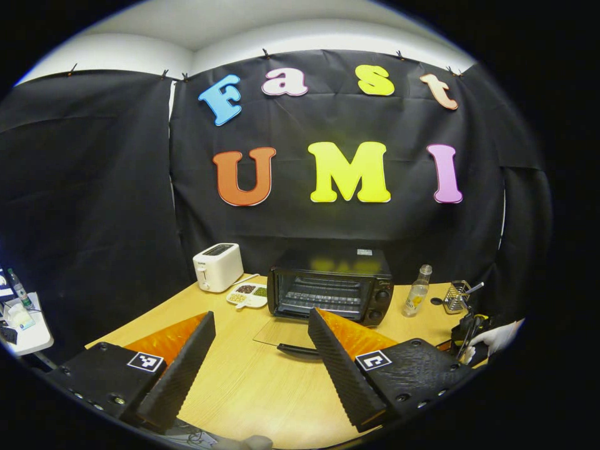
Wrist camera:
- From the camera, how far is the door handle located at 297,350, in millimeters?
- approximately 367 millimeters
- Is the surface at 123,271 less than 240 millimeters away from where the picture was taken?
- no
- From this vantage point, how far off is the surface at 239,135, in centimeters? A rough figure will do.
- approximately 80 centimeters
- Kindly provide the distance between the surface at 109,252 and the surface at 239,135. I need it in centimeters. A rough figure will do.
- approximately 84 centimeters
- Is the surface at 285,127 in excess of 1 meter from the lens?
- no
